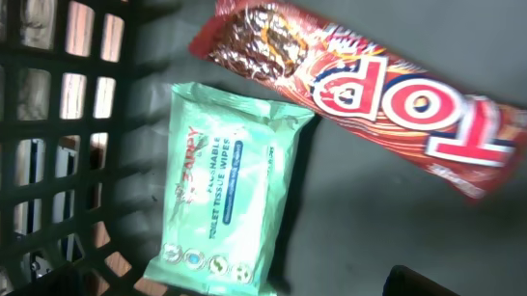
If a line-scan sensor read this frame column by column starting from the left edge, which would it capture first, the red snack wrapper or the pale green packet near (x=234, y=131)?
the pale green packet

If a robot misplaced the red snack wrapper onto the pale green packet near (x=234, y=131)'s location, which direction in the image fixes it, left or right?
right

